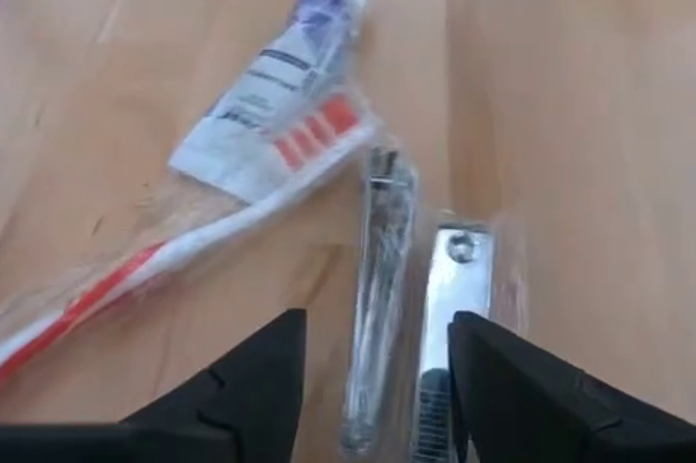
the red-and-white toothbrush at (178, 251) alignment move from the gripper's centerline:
5.8 centimetres left / 0.4 centimetres up
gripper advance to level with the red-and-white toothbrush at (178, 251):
3.6 centimetres
